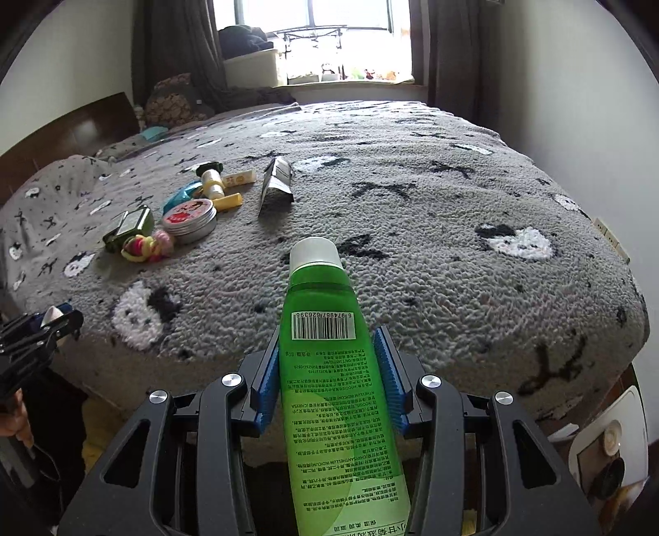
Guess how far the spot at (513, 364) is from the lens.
13.0 centimetres
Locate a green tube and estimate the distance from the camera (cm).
(325, 370), 8.9 centimetres
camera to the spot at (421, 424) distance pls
6.1 centimetres
